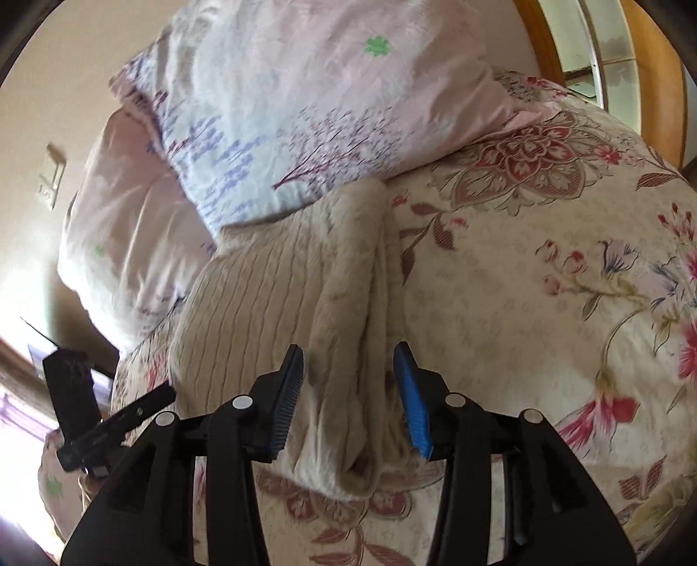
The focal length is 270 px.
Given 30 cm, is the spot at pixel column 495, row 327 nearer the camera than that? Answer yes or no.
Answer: Yes.
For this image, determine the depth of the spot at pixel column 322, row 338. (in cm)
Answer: 12.9 cm.
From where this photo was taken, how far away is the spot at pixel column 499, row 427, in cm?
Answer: 6.6 cm.
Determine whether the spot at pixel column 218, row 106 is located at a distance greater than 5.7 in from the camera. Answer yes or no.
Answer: Yes.
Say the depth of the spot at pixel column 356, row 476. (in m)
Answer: 0.101 m.
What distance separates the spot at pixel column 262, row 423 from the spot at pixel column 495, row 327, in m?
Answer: 0.126 m.
